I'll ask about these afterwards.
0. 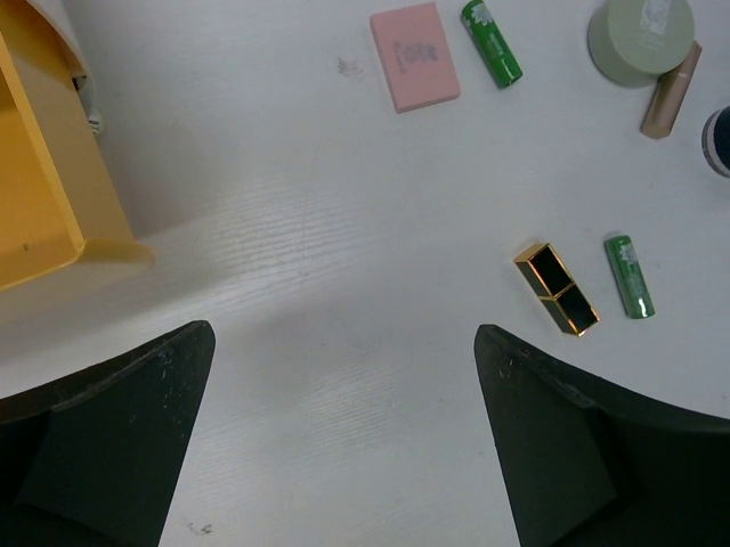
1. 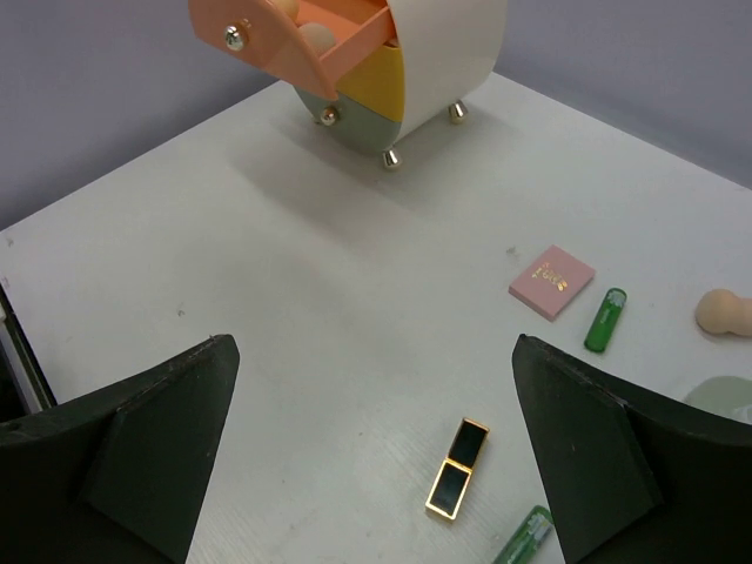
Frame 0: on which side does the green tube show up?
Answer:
right
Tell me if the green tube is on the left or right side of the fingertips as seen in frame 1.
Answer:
right
